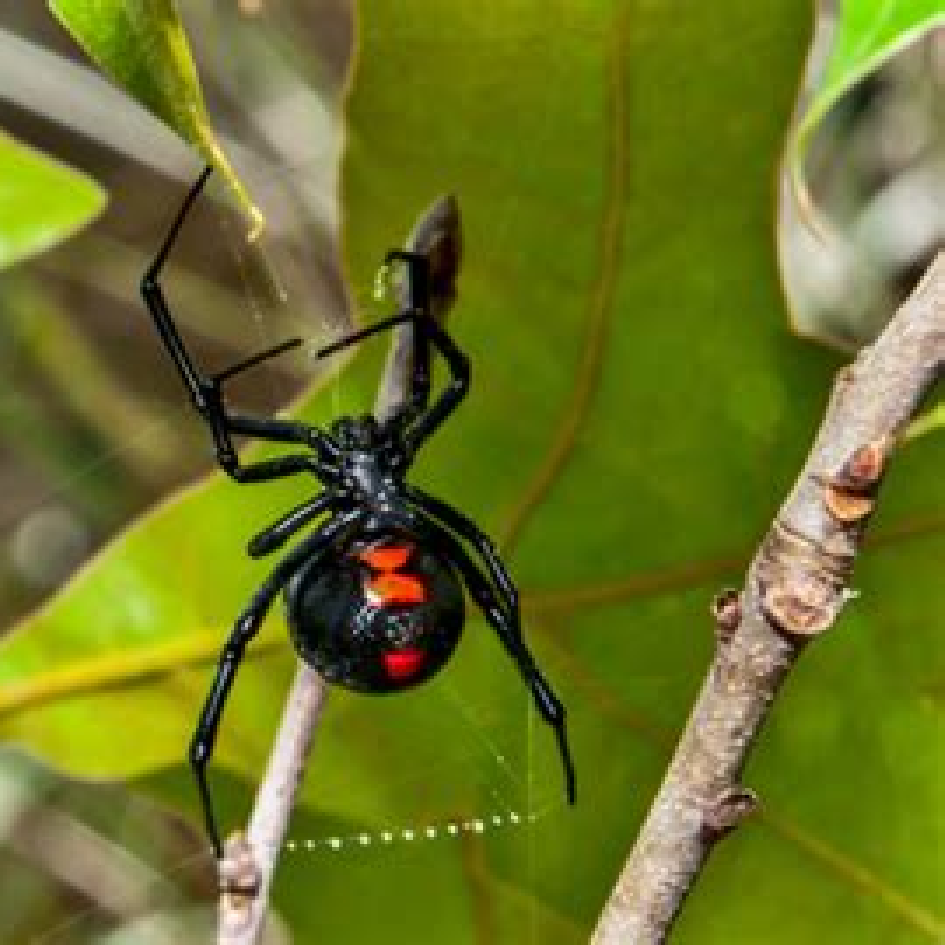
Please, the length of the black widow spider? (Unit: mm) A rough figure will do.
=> 31
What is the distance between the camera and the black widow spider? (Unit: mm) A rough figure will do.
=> 183
